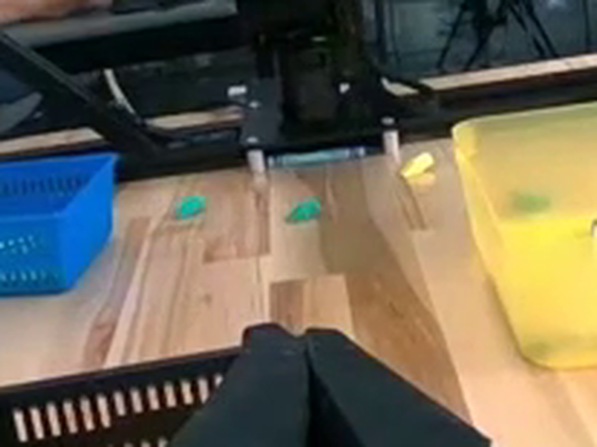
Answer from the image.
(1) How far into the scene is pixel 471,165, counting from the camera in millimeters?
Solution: approx. 551 mm
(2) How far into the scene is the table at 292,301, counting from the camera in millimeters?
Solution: approx. 530 mm
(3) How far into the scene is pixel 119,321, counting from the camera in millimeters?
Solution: approx. 534 mm
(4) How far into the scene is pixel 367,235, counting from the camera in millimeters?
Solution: approx. 601 mm
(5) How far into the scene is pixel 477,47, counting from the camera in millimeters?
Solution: approx. 3718 mm
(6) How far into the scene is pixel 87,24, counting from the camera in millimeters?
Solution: approx. 1140 mm
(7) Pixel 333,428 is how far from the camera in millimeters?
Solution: approx. 85 mm
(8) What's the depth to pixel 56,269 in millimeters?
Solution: approx. 568 mm
